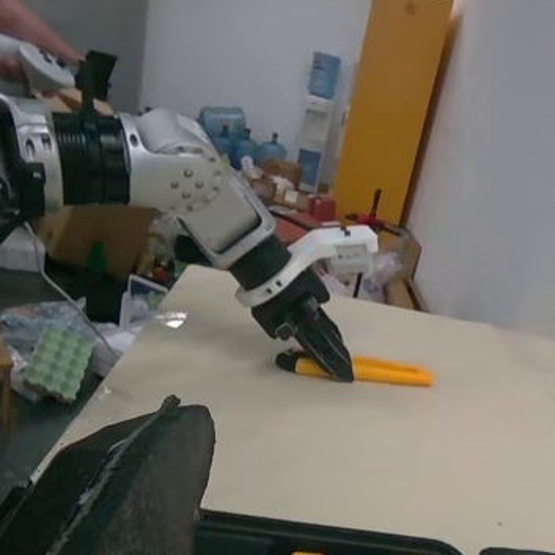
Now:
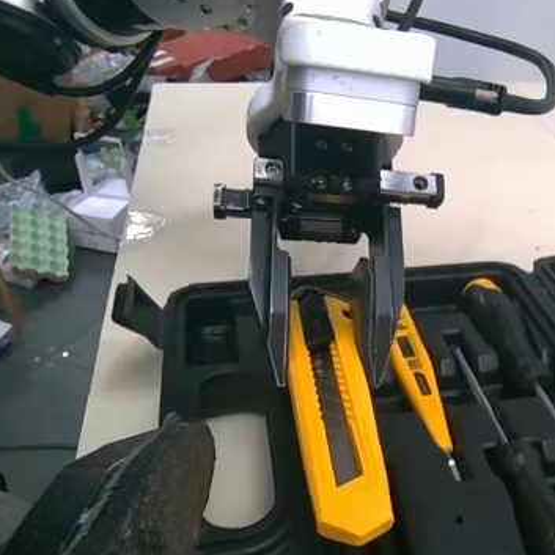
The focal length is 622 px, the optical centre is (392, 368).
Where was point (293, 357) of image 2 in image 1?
out of view
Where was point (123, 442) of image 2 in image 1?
on the gripper
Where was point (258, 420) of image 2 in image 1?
out of view
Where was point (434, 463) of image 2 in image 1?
out of view
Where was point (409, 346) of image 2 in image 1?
out of view
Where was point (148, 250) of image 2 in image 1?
hidden
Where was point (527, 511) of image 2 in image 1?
out of view
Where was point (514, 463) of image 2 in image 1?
out of view
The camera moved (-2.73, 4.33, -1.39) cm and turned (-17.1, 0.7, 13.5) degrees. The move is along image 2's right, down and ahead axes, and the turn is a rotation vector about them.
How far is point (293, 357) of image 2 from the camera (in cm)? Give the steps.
Match in image 1: out of view, so can't triangulate
Depth by eye: about 25.0 cm
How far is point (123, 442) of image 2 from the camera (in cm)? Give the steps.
Match in image 1: it moves with the camera, so can't triangulate
Depth by eye: about 8.1 cm
